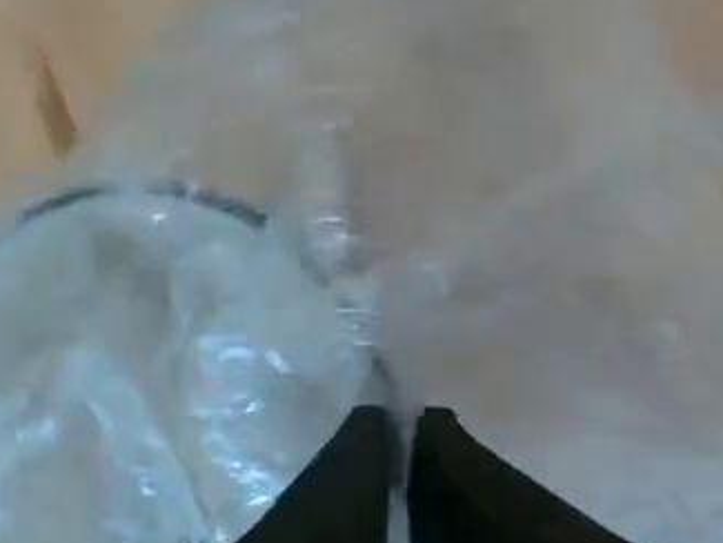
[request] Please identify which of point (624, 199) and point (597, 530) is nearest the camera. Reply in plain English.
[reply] In the depth comparison of point (624, 199) and point (597, 530), the closer one is point (597, 530).
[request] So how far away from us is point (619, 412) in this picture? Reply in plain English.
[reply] Looking through the camera, point (619, 412) is about 0.20 m away.
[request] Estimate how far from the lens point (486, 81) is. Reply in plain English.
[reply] Point (486, 81) is at a depth of 0.20 m.
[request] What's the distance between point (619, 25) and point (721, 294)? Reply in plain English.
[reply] The distance separating point (619, 25) and point (721, 294) is roughly 0.07 m.
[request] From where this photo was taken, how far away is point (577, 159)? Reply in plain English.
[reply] Point (577, 159) sits 0.20 m from the camera.
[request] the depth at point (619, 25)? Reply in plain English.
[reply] The camera is separated from point (619, 25) by 0.19 m.
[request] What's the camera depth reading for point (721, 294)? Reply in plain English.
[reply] From where the picture was taken, point (721, 294) is about 0.19 m away.
